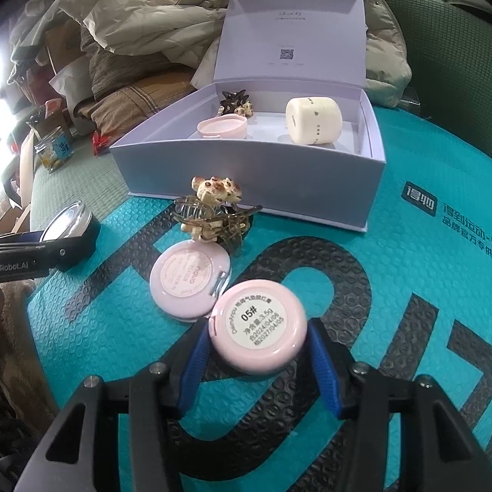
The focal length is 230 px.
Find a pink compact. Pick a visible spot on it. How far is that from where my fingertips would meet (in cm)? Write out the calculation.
Where the fingertips would meet: at (259, 326), depth ≈ 12.9 cm
Pink compact: at (259, 320), depth ≈ 10.8 cm
Ahead = object depth - fingertip depth = 10.8 - 12.9 = -2.1 cm
Right of the fingertips ≈ 0.0 cm
Down from the fingertips ≈ -0.9 cm
Distance = √(ahead² + right² + down²) = √((-2.1)² + 0.0² + (-0.9)²) = 2.3 cm
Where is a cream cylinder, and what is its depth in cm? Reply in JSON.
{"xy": [313, 120], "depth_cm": 18.6}
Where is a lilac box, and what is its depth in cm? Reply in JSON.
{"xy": [302, 187], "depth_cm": 14.3}
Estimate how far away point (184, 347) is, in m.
0.089
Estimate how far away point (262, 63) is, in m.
0.242
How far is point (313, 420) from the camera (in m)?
0.096
